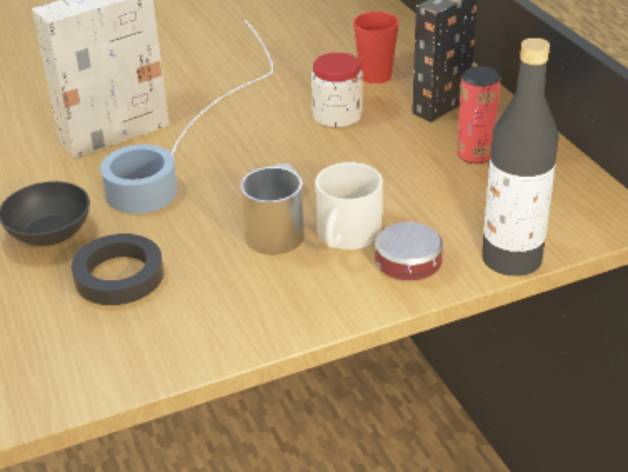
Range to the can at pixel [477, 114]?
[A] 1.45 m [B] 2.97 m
[A] 1.45 m
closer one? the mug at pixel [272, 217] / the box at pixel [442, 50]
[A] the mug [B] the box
[A] the mug
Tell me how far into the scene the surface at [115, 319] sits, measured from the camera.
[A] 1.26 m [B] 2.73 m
[A] 1.26 m
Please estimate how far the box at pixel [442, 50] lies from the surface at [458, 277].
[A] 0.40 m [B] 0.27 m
[A] 0.40 m
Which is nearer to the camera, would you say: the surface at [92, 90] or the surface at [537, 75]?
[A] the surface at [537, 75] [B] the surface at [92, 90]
[A] the surface at [537, 75]
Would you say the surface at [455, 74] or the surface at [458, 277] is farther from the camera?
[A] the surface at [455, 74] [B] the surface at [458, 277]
[A] the surface at [455, 74]
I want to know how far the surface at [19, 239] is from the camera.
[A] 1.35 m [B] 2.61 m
[A] 1.35 m
